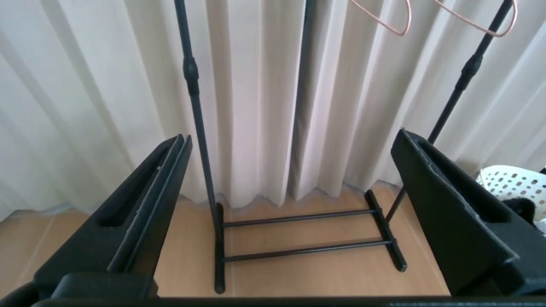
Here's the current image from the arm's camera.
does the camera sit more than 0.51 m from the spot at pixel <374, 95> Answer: yes
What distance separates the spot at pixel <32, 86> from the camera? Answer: 0.840 m
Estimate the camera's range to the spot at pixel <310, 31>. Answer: 0.814 m
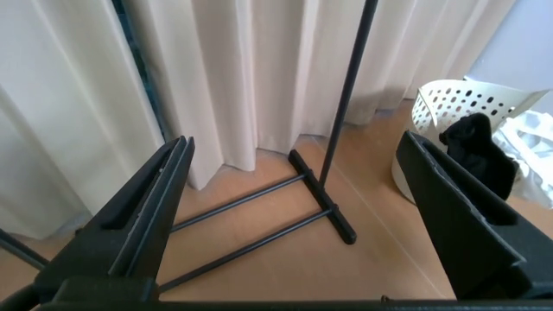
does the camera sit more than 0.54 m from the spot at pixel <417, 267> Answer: yes
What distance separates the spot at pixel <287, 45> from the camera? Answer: 0.761 m
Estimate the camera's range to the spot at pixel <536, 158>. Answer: 0.704 m
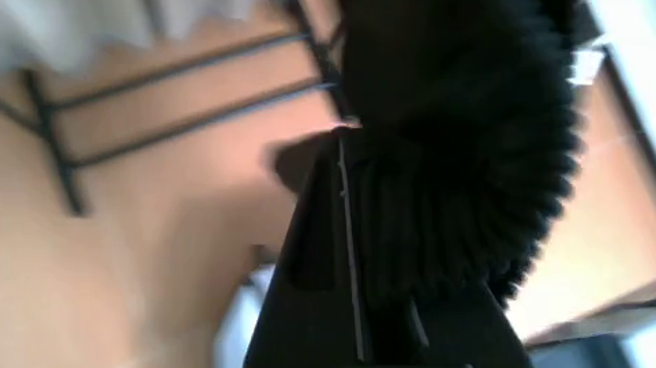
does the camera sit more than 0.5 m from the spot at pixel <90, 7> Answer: yes
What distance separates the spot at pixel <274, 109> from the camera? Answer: 1.259 m
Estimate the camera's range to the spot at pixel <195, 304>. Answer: 1.098 m
